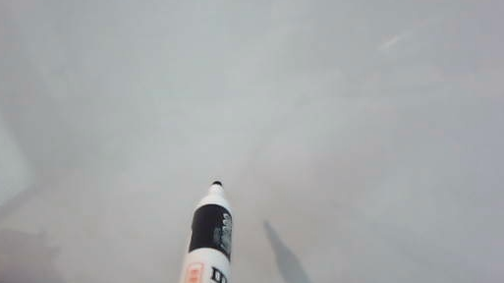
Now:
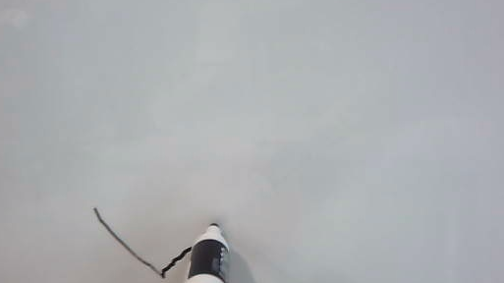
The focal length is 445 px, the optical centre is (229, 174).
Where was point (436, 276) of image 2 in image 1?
out of view
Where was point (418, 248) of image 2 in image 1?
out of view
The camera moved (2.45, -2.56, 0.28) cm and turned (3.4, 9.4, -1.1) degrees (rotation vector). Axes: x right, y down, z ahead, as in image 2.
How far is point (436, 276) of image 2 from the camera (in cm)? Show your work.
In image 1: out of view, so can't triangulate
Depth by eye ≈ 16.5 cm
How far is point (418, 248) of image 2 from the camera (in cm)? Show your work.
In image 1: out of view, so can't triangulate
Depth by eye ≈ 16.3 cm
